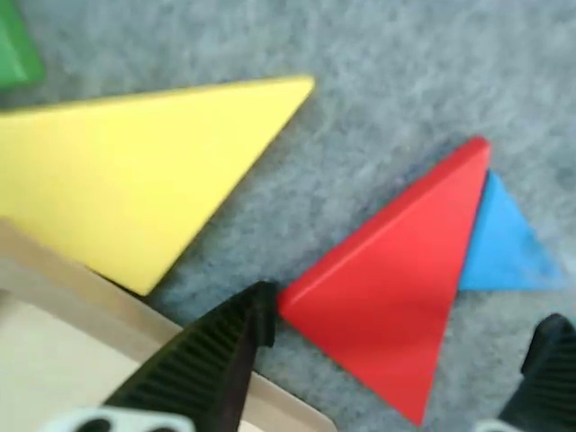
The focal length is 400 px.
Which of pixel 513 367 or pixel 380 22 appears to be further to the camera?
pixel 513 367

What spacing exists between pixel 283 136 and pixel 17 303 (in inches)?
3.25

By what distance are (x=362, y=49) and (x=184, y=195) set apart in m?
0.051

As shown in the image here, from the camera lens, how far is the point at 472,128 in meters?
0.097

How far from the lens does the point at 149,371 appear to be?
0.083 metres

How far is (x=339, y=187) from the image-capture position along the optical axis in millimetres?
102

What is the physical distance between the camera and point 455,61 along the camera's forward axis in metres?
0.090

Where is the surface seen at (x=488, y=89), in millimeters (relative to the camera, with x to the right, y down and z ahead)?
(43, -29, 93)

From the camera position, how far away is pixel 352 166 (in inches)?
3.91

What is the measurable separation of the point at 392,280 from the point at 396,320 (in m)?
0.013

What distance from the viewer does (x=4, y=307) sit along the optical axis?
0.350ft

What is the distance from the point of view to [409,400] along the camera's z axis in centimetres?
12.4

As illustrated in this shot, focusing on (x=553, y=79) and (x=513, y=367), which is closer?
(x=553, y=79)

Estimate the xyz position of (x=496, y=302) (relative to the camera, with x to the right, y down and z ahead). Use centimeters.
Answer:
(5.9, 2.6, 12.1)

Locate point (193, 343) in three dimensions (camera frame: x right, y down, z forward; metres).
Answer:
(-0.023, 0.028, 0.091)

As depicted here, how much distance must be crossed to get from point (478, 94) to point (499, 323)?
0.233ft

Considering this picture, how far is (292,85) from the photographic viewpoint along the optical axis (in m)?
0.082

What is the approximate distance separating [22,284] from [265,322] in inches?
2.23

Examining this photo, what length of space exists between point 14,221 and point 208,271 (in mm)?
46

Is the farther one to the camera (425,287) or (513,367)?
(513,367)

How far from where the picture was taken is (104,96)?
0.089m
